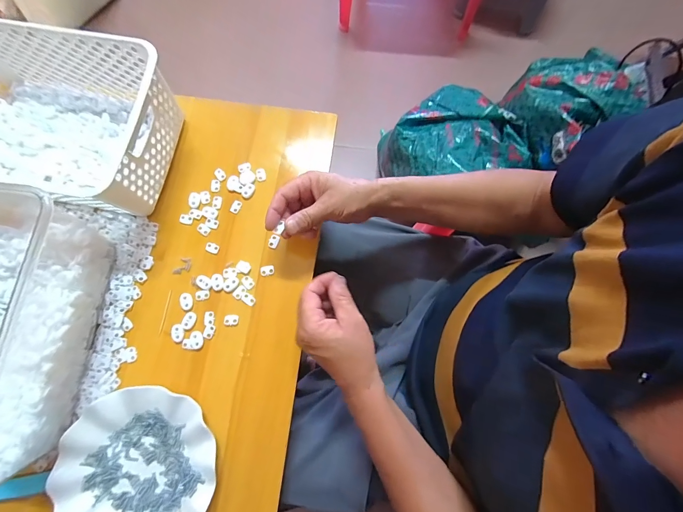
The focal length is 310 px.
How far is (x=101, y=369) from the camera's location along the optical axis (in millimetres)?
401

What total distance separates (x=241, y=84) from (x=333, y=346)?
1752 mm

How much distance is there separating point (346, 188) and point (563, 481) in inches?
12.34

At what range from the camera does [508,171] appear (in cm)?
39.5

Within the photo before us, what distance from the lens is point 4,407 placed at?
0.34 metres

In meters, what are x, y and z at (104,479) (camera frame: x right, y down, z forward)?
(-0.282, 0.267, 0.374)

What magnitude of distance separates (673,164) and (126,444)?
1.938ft

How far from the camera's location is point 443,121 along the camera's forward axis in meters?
0.75

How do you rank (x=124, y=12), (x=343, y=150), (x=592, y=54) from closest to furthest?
(x=592, y=54)
(x=343, y=150)
(x=124, y=12)

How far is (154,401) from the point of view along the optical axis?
0.38 meters

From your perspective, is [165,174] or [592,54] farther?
[592,54]

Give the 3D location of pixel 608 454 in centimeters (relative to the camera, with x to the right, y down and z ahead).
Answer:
(14.9, 11.1, 17.6)

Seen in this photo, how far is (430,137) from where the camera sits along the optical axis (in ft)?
2.44

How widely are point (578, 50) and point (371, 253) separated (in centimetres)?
138.8

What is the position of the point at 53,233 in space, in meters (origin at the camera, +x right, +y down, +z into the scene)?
(-0.333, -0.026, 0.364)

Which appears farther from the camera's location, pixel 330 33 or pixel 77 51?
pixel 330 33

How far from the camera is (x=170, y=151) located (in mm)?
446

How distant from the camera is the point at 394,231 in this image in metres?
0.52

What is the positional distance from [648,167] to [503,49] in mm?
1196

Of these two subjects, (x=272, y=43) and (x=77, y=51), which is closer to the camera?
(x=77, y=51)

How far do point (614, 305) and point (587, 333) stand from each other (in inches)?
1.09

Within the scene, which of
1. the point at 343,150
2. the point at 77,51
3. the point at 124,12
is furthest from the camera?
the point at 124,12

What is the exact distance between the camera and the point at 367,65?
3.874 feet
